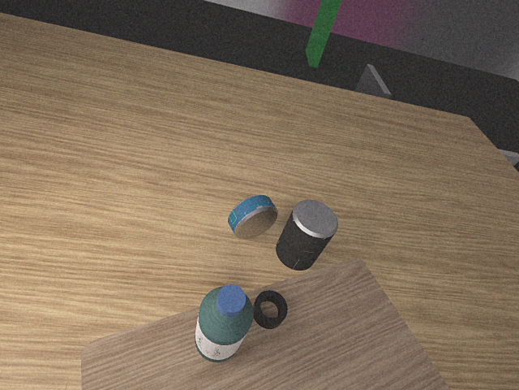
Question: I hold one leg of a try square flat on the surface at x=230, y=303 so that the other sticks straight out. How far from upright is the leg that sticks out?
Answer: 0 deg

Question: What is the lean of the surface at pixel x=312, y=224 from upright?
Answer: 90 deg

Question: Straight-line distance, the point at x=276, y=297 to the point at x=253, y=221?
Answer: 12.3 cm

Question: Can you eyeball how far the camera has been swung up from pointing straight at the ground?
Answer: 44 deg

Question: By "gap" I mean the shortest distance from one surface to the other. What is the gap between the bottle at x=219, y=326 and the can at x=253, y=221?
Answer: 11.9 cm

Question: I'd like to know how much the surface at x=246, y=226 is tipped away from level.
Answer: 90 deg

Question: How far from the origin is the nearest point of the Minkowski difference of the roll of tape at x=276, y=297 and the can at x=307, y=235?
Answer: 5.8 cm

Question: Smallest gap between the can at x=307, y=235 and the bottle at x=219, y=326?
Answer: 12.6 cm

